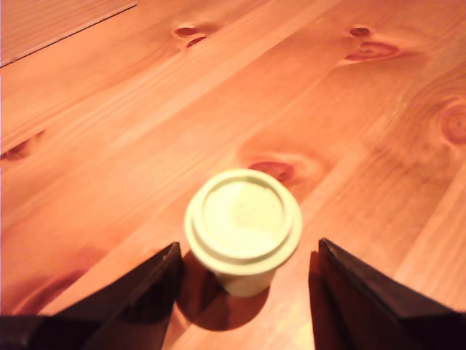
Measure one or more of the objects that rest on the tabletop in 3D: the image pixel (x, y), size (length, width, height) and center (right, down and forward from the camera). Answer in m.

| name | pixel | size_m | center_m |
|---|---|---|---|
| pale yellow cup | [242, 225] | [0.033, 0.032, 0.043] | [0.004, 0.026, 0.114] |

